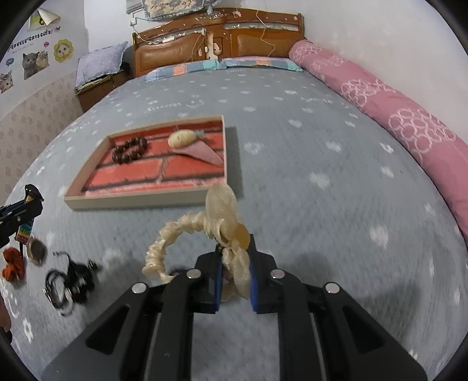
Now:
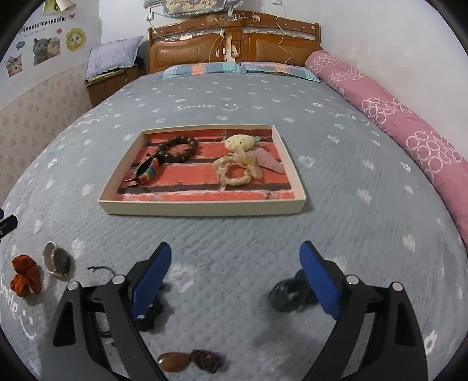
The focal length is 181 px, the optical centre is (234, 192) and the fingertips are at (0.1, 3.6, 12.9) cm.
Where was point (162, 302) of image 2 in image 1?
[94, 281]
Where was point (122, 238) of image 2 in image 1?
[78, 228]
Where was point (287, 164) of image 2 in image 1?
[223, 152]
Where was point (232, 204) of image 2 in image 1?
[158, 195]
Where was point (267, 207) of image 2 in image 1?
[188, 196]
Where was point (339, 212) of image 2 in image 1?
[276, 200]
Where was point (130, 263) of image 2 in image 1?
[80, 249]
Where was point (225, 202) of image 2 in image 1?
[154, 193]
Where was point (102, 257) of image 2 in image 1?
[63, 245]
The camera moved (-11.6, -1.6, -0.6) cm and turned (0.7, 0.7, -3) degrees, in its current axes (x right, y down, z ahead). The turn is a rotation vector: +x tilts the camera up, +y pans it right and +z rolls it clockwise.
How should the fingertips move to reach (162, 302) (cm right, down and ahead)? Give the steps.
Same point in image 1: (94, 281)
Lens distortion: too large to triangulate
Depth ≈ 17.3 cm
Right of the camera ≈ -8.6 cm
Down from the camera ≈ 13.0 cm
From the fingertips = (right, down, depth) - fingertips = (-8.6, 13.0, 17.3) - (0.1, 3.6, 12.9) = (-8.7, 9.4, 4.4) cm
Would closing now pinch that exact spot? no
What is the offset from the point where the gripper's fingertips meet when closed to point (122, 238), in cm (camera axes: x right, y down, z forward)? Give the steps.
Same point in image 1: (78, 228)
Lens distortion: too large to triangulate
Depth ≈ 23.0 cm
Right of the camera ≈ -17.1 cm
Down from the camera ≈ 7.0 cm
From the fingertips = (right, down, depth) - fingertips = (-17.1, 7.0, 23.0) - (0.1, 3.6, 12.9) = (-17.2, 3.4, 10.1) cm
Would closing now pinch that exact spot? no
